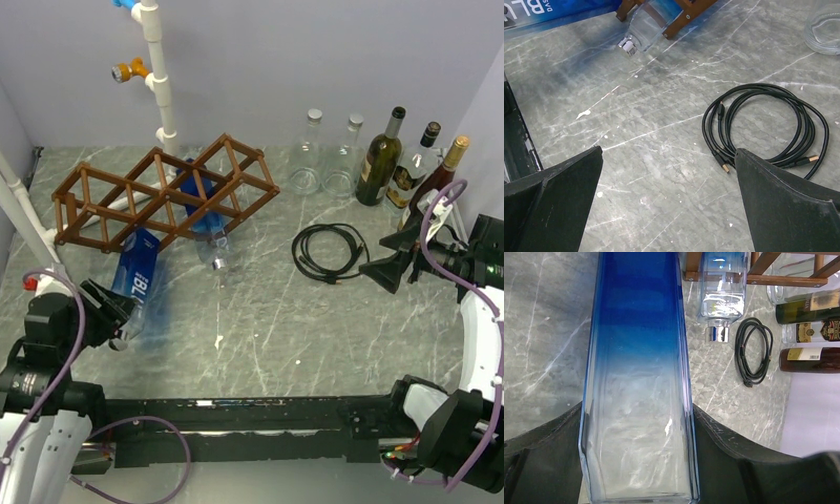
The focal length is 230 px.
How far is the point at (698,374) located from the point at (735,446) in cm? Digits only.
=> 35.4
Compare the depth of the bottle located at (638,356) and the point at (713,421); which is closer to the camera?
=> point at (713,421)
is the point at (735,446) closer than 18 cm to the camera
Answer yes or no.
=> Yes.
If you measured straight from the point at (713,421) to the bottle located at (638,356) with a ruler, what would you get in cm? Digits only.
=> 5.5
What's the z-distance of the point at (634,329) from the camera in cm? Digits only.
=> 13.5
What depth would a depth sensor at the camera report for the point at (700,413) in cm? Digits only.
=> 12.3
Identify the one closer to the camera: the point at (657,403) or the point at (719,492).
=> point at (719,492)
